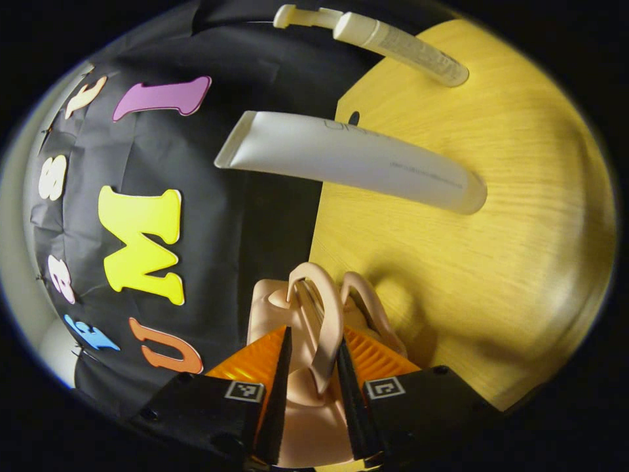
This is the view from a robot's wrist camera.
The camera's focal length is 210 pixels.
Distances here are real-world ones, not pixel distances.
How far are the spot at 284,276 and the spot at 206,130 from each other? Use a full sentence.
The distance separating the spot at 284,276 and the spot at 206,130 is roughly 17.4 inches.
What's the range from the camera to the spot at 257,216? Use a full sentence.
Seen from the camera, the spot at 257,216 lies at a depth of 17.5 inches.
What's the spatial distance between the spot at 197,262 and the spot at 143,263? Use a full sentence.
The spot at 197,262 and the spot at 143,263 sit about 6.7 inches from each other.
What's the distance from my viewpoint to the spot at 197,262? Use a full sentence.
From the lens, the spot at 197,262 is about 17.2 inches away.
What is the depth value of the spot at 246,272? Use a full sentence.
The distance from the camera to the spot at 246,272 comes out to 18.3 inches.
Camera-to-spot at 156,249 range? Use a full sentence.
The z-distance from the camera to the spot at 156,249 is 16.0 inches.
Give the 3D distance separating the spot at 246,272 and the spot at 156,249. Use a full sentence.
The distance of the spot at 246,272 from the spot at 156,249 is about 9.6 inches.
